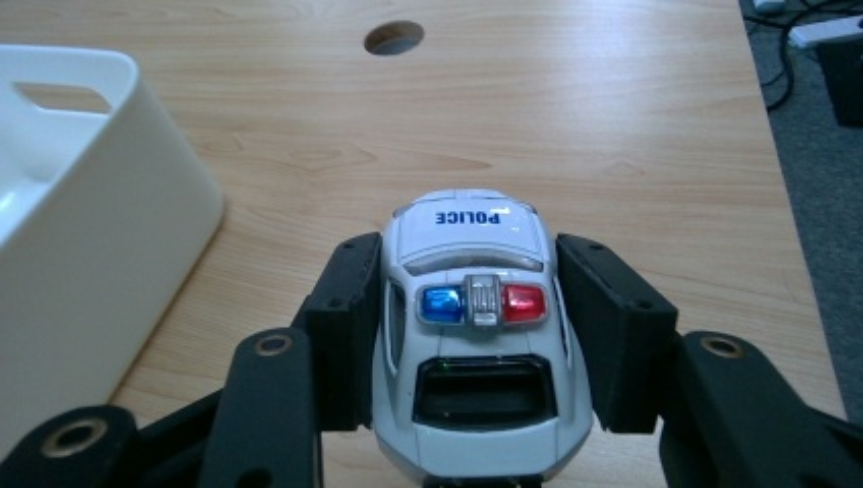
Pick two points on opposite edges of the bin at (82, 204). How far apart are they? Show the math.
True size ≈ 16.4 cm
Edges: (111, 51), (111, 395)
Apparent size = 395 - 51 = 344 px
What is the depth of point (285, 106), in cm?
32.3
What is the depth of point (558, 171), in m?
0.250
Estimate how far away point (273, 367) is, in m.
0.063
